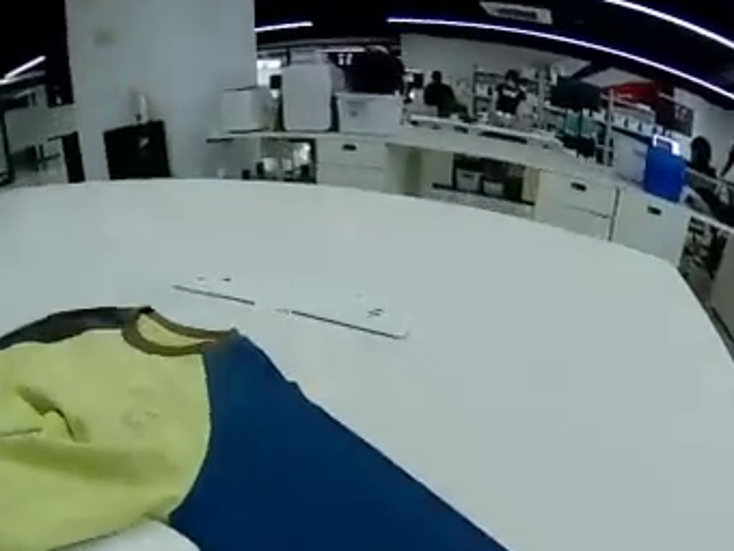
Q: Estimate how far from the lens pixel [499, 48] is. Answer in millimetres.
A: ~5352 mm
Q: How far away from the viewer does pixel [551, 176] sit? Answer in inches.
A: ~80.2 in
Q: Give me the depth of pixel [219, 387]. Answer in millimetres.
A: ~346 mm
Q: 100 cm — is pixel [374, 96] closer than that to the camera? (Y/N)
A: N
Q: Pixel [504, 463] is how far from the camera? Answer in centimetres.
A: ~30.1 cm
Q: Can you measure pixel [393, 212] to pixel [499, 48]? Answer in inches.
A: ~222.3 in
